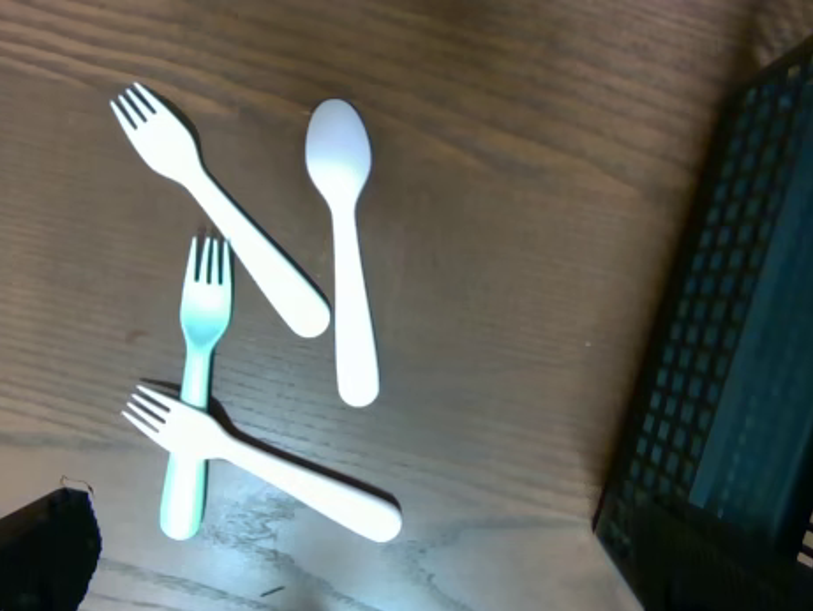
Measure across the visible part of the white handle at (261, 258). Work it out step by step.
Real size ≈ 10.4 cm
Endpoints: (194, 177), (321, 330)
Size in pixels = √((321 − 194)² + (330 − 177)²) = 199 px
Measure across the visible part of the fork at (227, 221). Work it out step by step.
Real size ≈ 16.0 cm
Endpoints: (125, 92), (317, 334)
Size in pixels = √((317 − 125)² + (334 − 92)²) = 309 px
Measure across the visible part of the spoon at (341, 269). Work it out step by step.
Real size ≈ 15.9 cm
Endpoints: (336, 99), (346, 401)
Size in pixels = √((346 − 336)² + (401 − 99)²) = 302 px
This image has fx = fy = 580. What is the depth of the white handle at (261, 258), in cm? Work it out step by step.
Distance from the camera = focal length × real size / size in pixels = 580 × 10.4 / 199 = 30.3 cm
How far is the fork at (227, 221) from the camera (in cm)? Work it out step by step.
Distance from the camera = focal length × real size / size in pixels = 580 × 16.0 / 309 = 30.0 cm
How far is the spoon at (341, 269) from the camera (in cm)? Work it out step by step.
Distance from the camera = focal length × real size / size in pixels = 580 × 15.9 / 302 = 30.5 cm
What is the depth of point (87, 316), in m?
0.303
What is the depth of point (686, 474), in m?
0.247
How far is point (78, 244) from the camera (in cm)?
30.0
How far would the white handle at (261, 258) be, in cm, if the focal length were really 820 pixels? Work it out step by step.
Distance from the camera = focal length × real size / size in pixels = 820 × 10.4 / 199 = 42.9 cm
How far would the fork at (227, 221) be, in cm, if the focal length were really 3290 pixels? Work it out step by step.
Distance from the camera = focal length × real size / size in pixels = 3290 × 16.0 / 309 = 170.4 cm
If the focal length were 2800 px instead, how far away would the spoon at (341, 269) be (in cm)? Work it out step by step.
Distance from the camera = focal length × real size / size in pixels = 2800 × 15.9 / 302 = 147.4 cm
